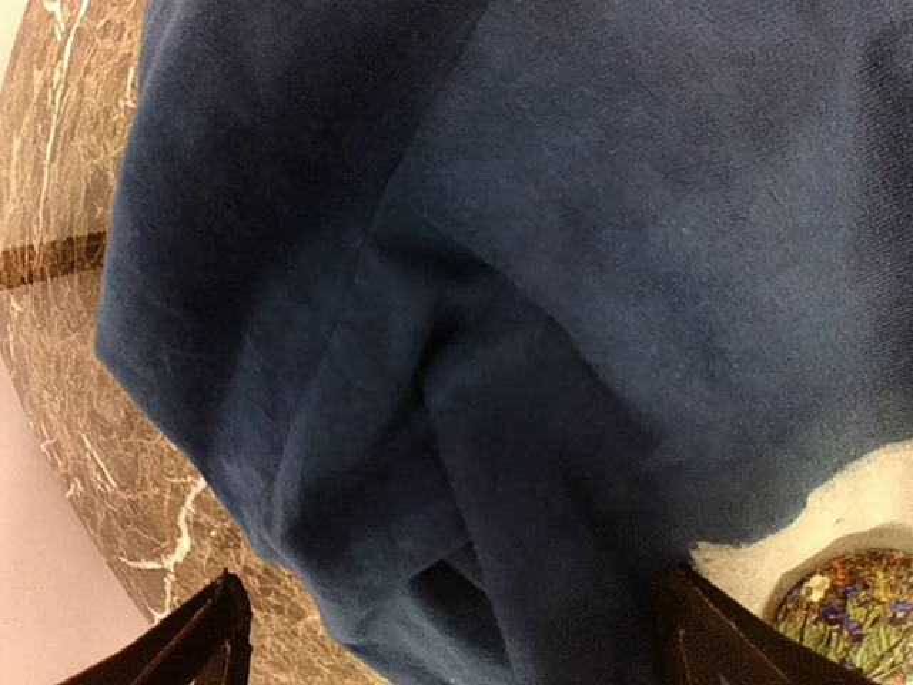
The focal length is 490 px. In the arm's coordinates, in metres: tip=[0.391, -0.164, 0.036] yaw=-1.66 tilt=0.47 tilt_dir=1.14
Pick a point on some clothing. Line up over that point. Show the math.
Clothing: pixel (508, 300)
Where the gripper would land: (469, 582)
Error right in the picture ≈ 0.005 m
Error up in the picture ≈ 0.061 m
Picture right, in the arm's axes = (cos(yaw), sin(yaw)) = (cos(-1.66), sin(-1.66)) = (-0.089, -0.996)
Picture up, in the arm's axes = (-sin(yaw), cos(yaw)) = (0.996, -0.089)
Move = error right × picture right + error up × picture up = 0.005 × (-0.089, -0.996) + 0.061 × (0.996, -0.089) = (0.060, -0.010) m
New position = tip + move = (0.391, -0.164) + (0.060, -0.010) = (0.451, -0.174) m
Length of the move = √(0.060² + (-0.010)²) = 0.061 m
Lined up already (within 0.02 m)? 0.061 ≥ 0.02, so no
